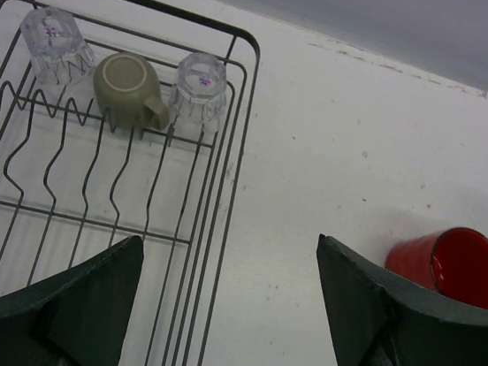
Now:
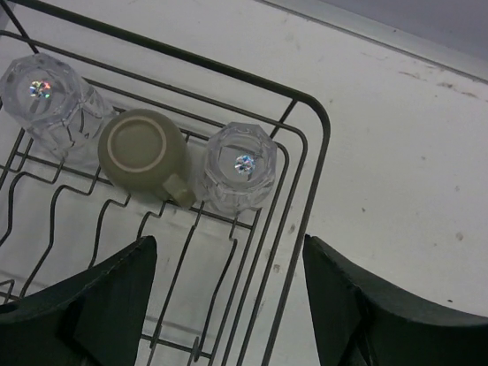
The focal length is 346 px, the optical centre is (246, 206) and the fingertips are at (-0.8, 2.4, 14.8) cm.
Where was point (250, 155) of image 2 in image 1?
[209, 75]
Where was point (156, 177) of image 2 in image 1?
[140, 96]
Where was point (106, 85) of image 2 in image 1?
[94, 41]
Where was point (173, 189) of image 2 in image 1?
[153, 106]
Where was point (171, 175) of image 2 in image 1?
[151, 96]
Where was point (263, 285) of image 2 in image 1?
[218, 197]
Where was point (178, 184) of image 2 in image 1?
[156, 103]
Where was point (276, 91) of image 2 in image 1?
[221, 29]
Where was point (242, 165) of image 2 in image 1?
[204, 81]
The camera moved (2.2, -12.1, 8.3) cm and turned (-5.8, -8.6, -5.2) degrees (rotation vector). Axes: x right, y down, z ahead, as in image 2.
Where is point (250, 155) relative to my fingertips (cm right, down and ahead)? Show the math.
Same point in image 1: (209, 75)
Lens distortion: small
Corrected for the turn = (209, 75) rotated by (5.8, 8.6, 5.2) degrees = (275, 33)
Disparity in y = 33 - 155 = -122 px
Pixels from centre = 33 - 206 = -173 px
Depth = (focal length · move down - pixels from centre · move ahead) / disparity = (346 · (-12.1) - (-173) · 8.3) / (-122) = (-4186.6 - (-1435.9)) / (-122) = -2750.7 / (-122) = 22.5 cm
Right of the camera = (x - centre x) · depth / focal length = (250 - 246) · 22.5 / 346 = 0.3 cm
Down from the camera = (y - centre y) · depth / focal length = (155 - 206) · 22.5 / 346 = -3.3 cm
Offset = (right, down, depth) - fingertips = (0.3, -3.3, 22.5) - (-0.8, 2.4, 14.8) = (1.1, -5.7, 7.7) cm
Between the fingers? no
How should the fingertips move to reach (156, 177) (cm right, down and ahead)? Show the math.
Same point in image 1: (140, 96)
Lens distortion: small
Corrected for the turn = (140, 96) rotated by (5.8, 8.6, 5.2) degrees = (204, 53)
Disparity in y = 53 - 177 = -124 px
Pixels from centre = 53 - 206 = -153 px
Depth = (focal length · move down - pixels from centre · move ahead) / disparity = (346 · (-12.1) - (-153) · 8.3) / (-124) = (-4186.6 - (-1269.9)) / (-124) = -2916.7 / (-124) = 23.5 cm
Right of the camera = (x - centre x) · depth / focal length = (156 - 246) · 23.5 / 346 = -6.1 cm
Down from the camera = (y - centre y) · depth / focal length = (177 - 206) · 23.5 / 346 = -2.0 cm
Offset = (right, down, depth) - fingertips = (-6.1, -2.0, 23.5) - (-0.8, 2.4, 14.8) = (-5.3, -4.4, 8.7) cm
Between the fingers? no
